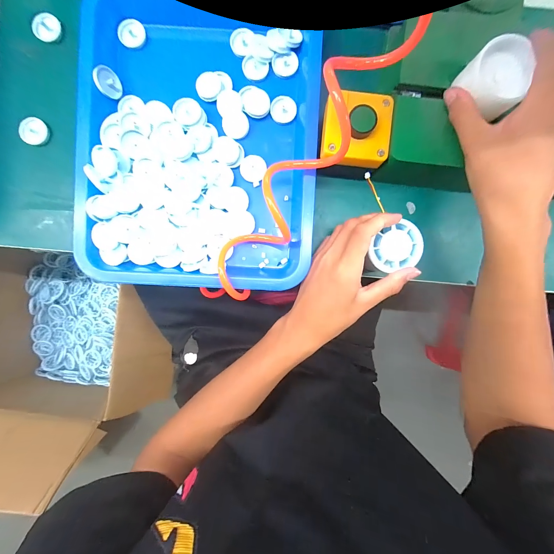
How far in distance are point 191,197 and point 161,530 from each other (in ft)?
0.973

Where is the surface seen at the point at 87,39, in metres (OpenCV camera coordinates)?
(-0.211, -0.265, 0.291)

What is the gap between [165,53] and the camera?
1.103 ft

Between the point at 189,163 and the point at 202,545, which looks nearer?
the point at 202,545

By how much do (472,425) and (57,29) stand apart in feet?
2.241

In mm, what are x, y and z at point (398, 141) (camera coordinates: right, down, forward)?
(126, -139, 269)

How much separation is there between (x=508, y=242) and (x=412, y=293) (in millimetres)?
289

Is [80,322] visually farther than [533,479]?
Yes

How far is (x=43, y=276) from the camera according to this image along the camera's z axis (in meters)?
0.805

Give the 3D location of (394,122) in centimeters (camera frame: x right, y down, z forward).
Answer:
(12.2, -15.9, 27.0)

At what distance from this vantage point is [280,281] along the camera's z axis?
295 millimetres

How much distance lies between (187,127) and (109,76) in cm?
10.6

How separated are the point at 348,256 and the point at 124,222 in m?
0.242

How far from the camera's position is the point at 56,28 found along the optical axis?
1.037 feet

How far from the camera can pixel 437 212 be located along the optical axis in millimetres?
334

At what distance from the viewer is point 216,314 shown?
1.671 feet

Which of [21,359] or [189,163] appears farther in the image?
[21,359]

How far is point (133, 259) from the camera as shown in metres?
0.307

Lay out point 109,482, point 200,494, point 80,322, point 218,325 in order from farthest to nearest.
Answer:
point 80,322
point 218,325
point 109,482
point 200,494

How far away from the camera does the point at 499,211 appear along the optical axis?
22.7 cm

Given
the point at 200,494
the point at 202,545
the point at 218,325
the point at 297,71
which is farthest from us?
the point at 218,325

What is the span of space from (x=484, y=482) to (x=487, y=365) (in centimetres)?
10.6

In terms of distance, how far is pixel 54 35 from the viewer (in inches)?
12.53
